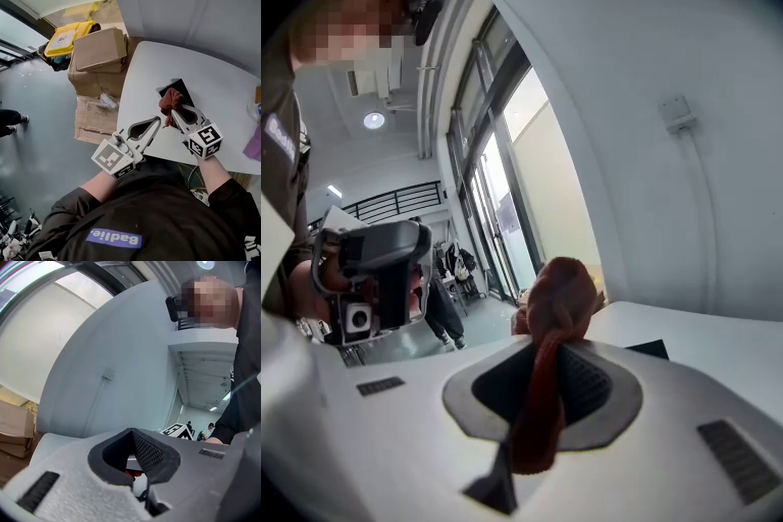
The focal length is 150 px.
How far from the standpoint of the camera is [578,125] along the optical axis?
0.405 m

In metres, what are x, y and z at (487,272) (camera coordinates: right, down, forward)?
(-0.759, 0.259, 3.399)

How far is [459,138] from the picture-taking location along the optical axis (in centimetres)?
264.6

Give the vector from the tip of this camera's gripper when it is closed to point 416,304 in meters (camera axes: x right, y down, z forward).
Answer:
(-0.114, -0.008, 0.033)

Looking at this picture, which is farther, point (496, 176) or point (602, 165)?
point (496, 176)

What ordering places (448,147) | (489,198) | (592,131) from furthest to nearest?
(448,147), (489,198), (592,131)

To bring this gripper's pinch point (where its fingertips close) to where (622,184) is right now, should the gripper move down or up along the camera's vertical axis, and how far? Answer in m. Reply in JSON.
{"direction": "up", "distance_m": 0.282}

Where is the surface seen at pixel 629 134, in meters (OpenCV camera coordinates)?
(0.290, -0.361, 0.292)

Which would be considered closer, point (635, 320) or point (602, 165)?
point (635, 320)

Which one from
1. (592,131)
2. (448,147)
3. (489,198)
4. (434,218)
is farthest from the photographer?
(434,218)

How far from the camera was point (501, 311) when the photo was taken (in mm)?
2418

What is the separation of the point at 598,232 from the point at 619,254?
0.352 ft

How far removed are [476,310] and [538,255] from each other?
78.73 inches

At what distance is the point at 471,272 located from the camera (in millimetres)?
3420

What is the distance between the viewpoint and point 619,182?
0.377 meters

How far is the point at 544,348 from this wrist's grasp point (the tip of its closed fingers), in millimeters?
17

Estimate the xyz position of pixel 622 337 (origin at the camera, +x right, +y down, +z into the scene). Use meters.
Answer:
(0.227, 0.178, 0.288)

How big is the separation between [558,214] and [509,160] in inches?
30.73

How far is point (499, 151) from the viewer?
4.458ft

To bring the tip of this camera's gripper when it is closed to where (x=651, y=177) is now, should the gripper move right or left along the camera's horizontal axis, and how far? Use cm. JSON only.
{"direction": "right", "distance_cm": 33.4}

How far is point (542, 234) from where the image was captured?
52.96 inches

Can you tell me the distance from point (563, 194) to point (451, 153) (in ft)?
13.106

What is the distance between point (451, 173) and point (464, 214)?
1.202 metres

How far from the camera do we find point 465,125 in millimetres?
2276

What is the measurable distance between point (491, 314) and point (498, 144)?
7.681 ft

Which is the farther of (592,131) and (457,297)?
(457,297)

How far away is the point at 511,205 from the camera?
1561 mm
